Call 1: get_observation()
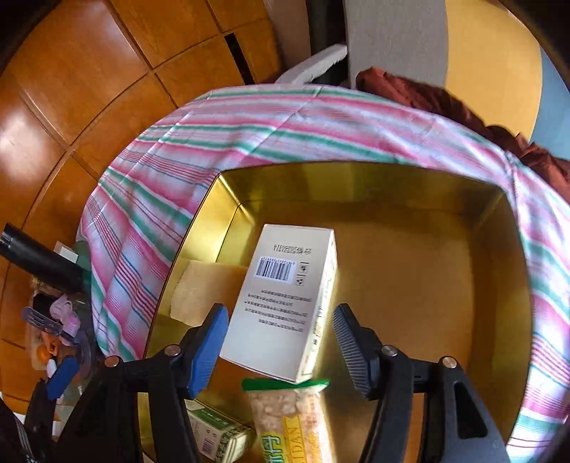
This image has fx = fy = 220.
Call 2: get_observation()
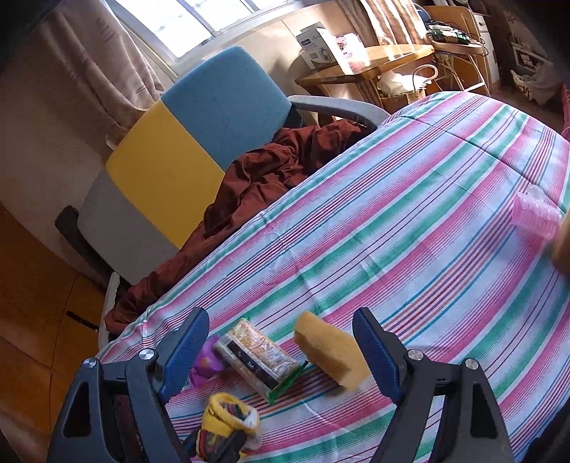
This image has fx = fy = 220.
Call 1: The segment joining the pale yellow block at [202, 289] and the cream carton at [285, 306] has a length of 7 centimetres.
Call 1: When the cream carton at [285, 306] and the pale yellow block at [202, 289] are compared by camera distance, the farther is the pale yellow block.
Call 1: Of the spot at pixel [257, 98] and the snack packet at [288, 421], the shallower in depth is the snack packet at [288, 421].
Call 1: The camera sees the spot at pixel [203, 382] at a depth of 7 centimetres.
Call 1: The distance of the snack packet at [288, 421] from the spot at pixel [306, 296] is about 9 centimetres.
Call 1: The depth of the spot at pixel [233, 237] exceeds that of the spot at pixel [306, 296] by 10 centimetres.
